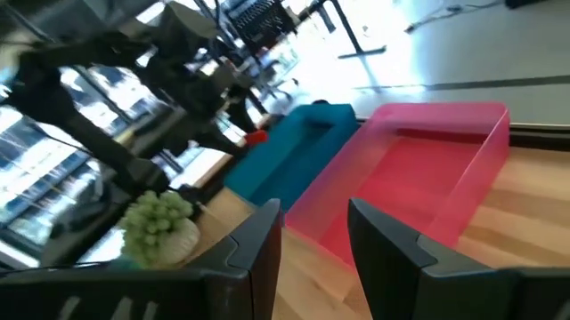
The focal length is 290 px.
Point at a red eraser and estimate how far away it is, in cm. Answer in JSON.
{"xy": [256, 138], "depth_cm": 56.9}
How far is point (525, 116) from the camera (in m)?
1.44
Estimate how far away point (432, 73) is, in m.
2.21
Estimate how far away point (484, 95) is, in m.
1.73
